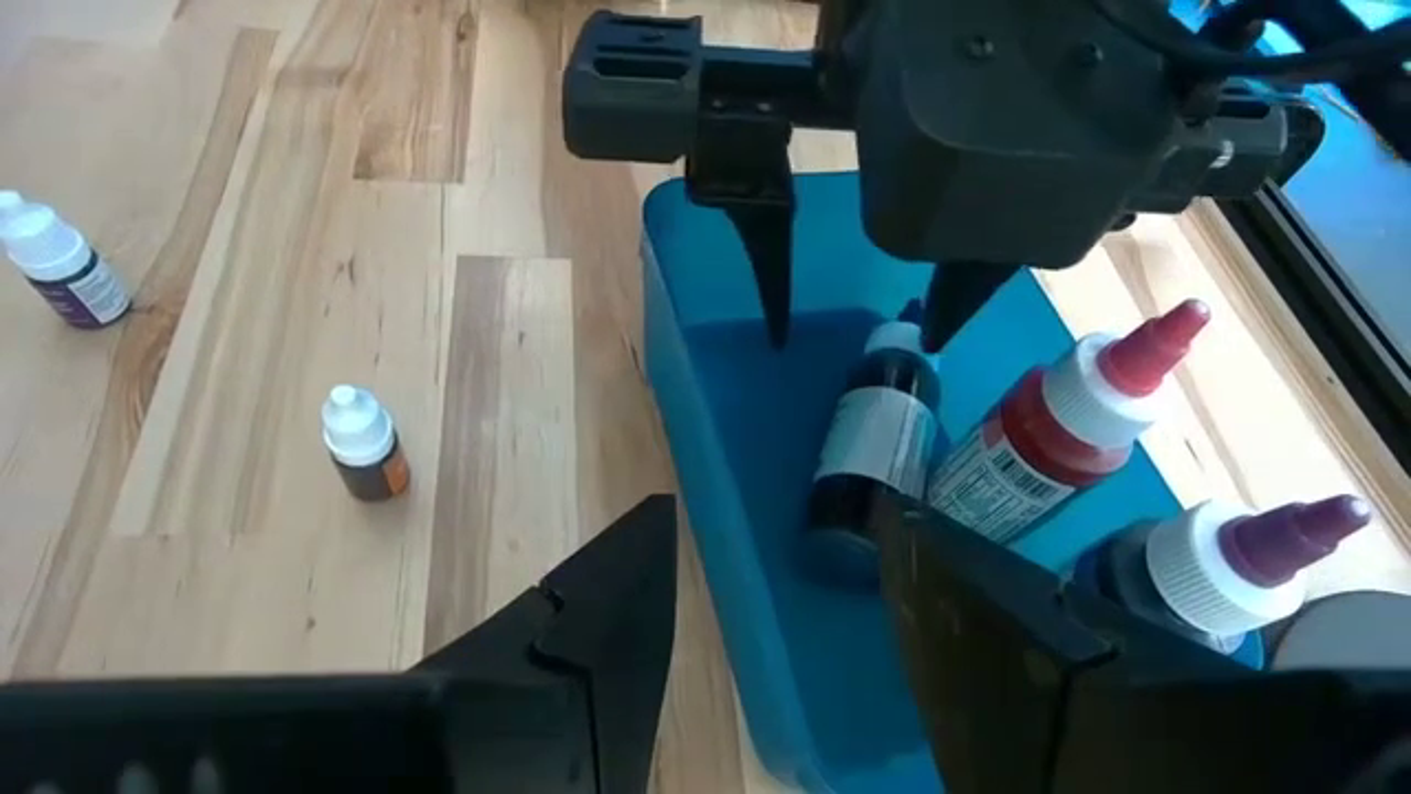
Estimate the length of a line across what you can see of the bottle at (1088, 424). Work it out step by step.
True size ≈ 3.4 cm
Endpoints: (1031, 368), (1125, 461)
Size in the image = √((1125 - 1031)² + (461 - 368)²) = 132 px
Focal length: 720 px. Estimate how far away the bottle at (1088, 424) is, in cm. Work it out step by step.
Depth = focal length · true size / size in the image = 720 · 3.4 / 132 = 18.5 cm
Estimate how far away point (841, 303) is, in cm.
29.4
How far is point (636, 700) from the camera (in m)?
0.077
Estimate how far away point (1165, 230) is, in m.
0.379
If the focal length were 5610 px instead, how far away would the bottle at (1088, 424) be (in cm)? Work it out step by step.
Depth = focal length · true size / size in the image = 5610 · 3.4 / 132 = 144.5 cm
